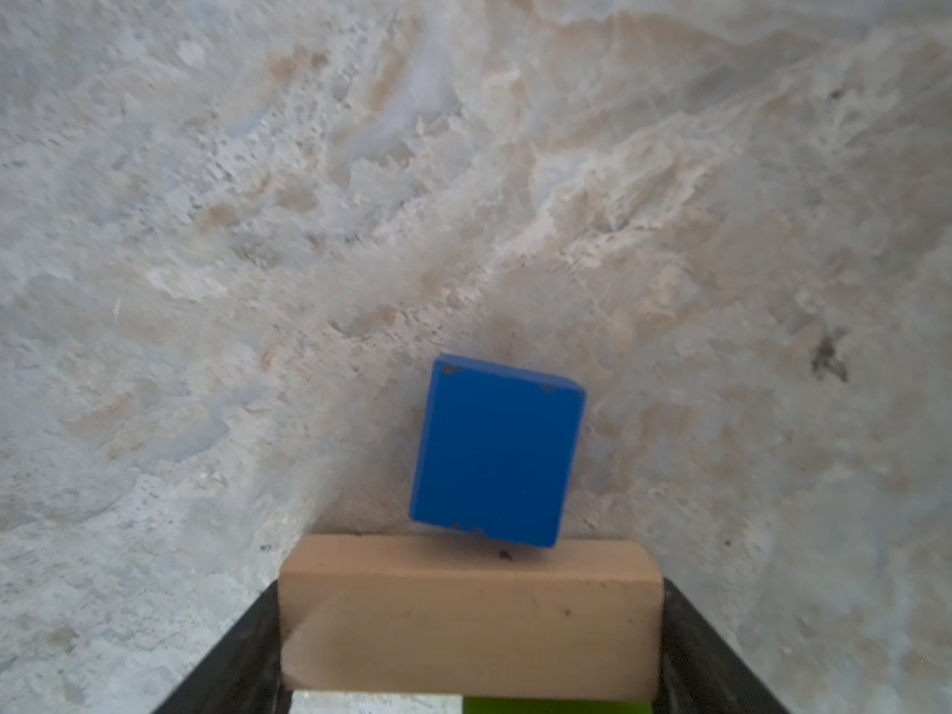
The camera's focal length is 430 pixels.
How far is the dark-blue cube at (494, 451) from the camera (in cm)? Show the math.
Physical size ≈ 2.9 cm
Opposite edges: (422, 436), (571, 467)
Apparent size = sqrt((571 - 422)^2 + (467 - 436)^2) = 152 px
Distance from the camera = focal length * physical size / apparent size = 430 * 2.9 / 152 = 8.2 cm
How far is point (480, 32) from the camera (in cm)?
9.0
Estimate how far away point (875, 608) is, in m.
0.100
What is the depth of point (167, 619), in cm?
10.3
